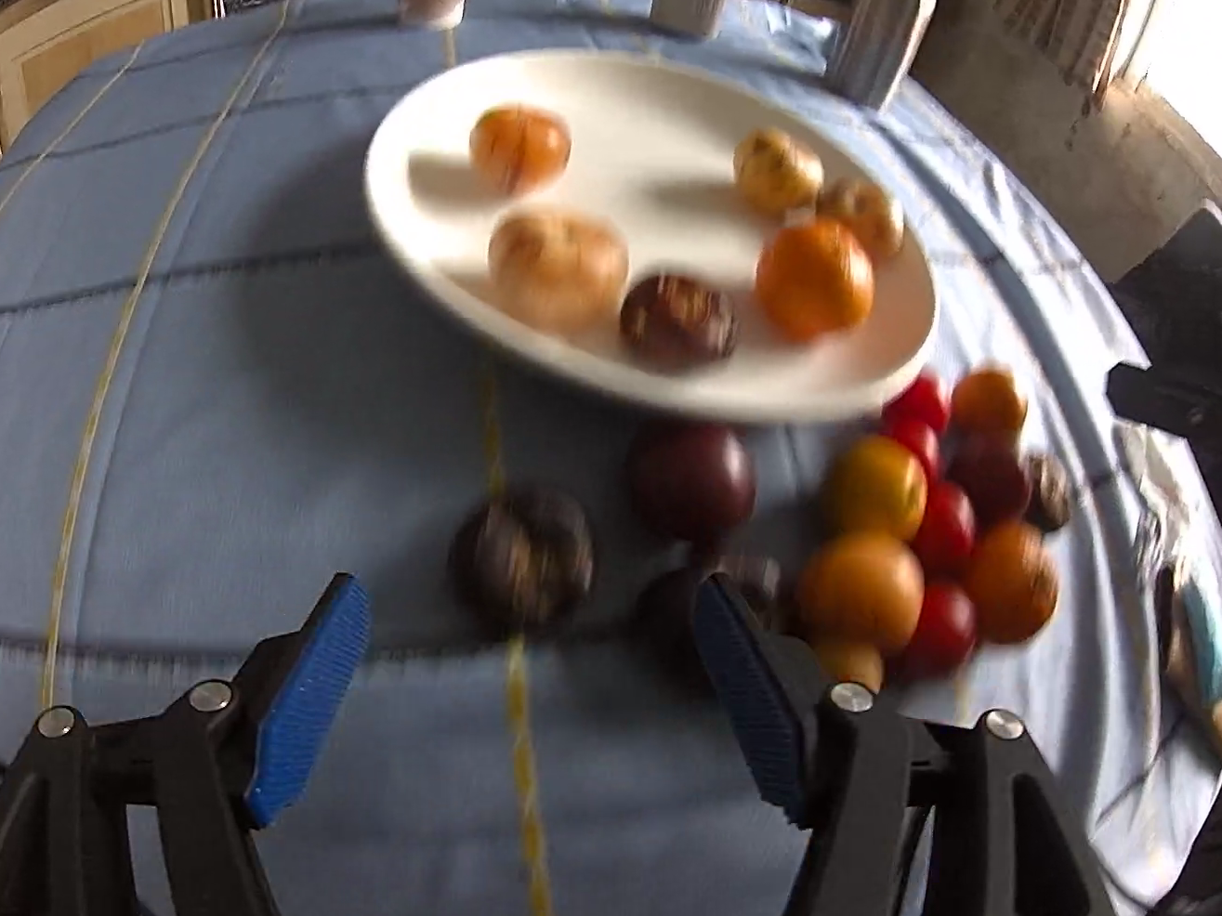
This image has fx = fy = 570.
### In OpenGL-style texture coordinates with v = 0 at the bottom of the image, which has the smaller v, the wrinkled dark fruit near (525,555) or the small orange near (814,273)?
the wrinkled dark fruit

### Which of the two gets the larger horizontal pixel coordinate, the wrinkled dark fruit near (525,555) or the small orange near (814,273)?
the small orange

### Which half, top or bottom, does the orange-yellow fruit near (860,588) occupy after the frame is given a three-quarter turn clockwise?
top

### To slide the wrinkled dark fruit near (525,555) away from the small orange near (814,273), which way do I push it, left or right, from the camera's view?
left

